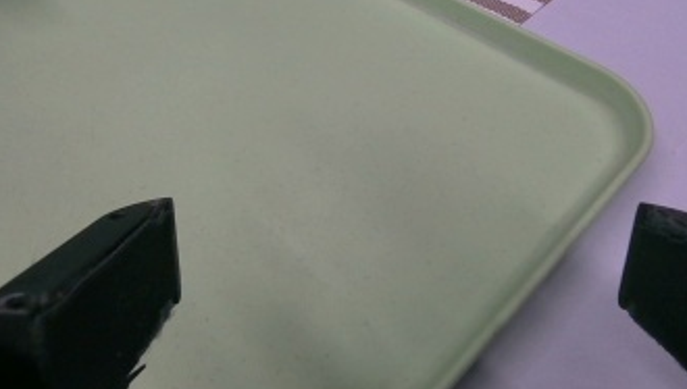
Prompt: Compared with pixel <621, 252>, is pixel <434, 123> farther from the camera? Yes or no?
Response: yes

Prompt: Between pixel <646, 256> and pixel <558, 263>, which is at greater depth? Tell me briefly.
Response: Pixel <558, 263> is the farther one.

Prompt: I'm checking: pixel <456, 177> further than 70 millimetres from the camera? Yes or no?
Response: yes

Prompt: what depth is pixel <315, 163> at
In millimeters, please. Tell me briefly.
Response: Around 174 millimetres.

